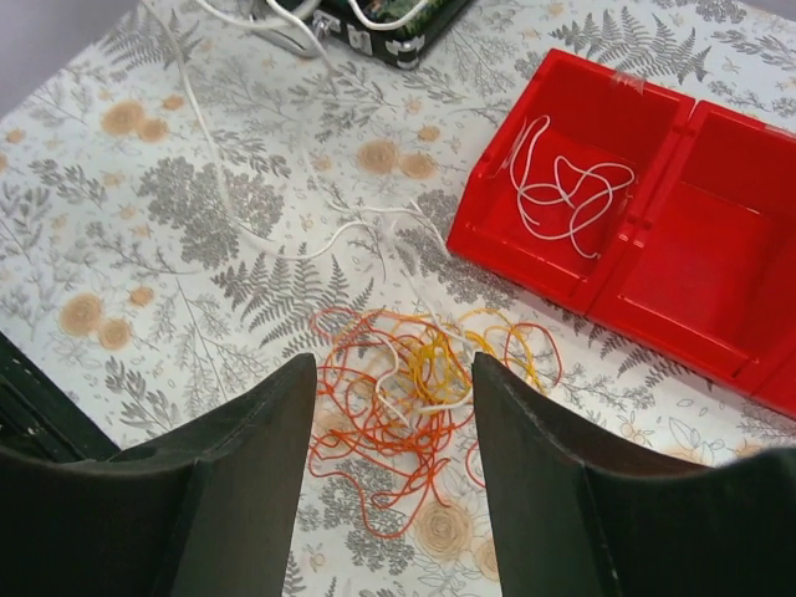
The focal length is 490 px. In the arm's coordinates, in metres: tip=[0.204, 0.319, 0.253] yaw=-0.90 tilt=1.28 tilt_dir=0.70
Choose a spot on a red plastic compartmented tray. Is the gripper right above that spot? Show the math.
Red plastic compartmented tray: pixel (692, 273)
Where the gripper would land: (428, 452)
Error right in the picture ≈ 0.217 m
Error up in the picture ≈ 0.139 m
Picture right, in the arm's axes = (cos(yaw), sin(yaw)) = (cos(-0.90), sin(-0.90)) = (0.622, -0.783)
Picture up, in the arm's axes = (-sin(yaw), cos(yaw)) = (0.783, 0.622)
Move = error right × picture right + error up × picture up = 0.217 × (0.622, -0.783) + 0.139 × (0.783, 0.622) = (0.244, -0.083) m
Target = tip + move = (0.204, 0.319) + (0.244, -0.083) = (0.448, 0.236) m
Distance to move = √(0.244² + (-0.083)²) = 0.258 m
Lined up (within 0.02 m)? 0.258 ≥ 0.02, so no
